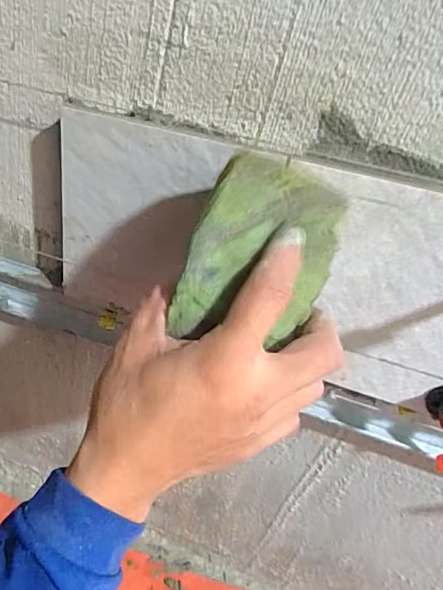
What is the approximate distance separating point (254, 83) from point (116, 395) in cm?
19.8

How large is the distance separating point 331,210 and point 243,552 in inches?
18.93

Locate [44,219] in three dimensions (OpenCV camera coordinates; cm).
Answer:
(-15.0, -6.1, 40.2)

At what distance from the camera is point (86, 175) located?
343 millimetres

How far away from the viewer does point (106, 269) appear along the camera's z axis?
0.374 meters

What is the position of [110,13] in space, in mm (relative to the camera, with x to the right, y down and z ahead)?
(-70, -164, 309)

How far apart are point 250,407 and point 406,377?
0.166m

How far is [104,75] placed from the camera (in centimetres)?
32.9

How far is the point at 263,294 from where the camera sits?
0.231 m

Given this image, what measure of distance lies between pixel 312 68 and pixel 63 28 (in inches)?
6.12

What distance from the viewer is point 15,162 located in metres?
0.382

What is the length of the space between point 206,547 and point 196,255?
49.8 centimetres

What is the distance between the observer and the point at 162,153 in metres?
0.320

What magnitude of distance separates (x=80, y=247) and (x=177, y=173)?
10.3cm

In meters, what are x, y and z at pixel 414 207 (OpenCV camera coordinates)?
(0.100, -0.044, 0.300)

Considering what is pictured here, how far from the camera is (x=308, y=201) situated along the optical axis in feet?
0.858

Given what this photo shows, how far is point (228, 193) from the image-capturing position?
0.249m

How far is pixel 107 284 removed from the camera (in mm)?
379
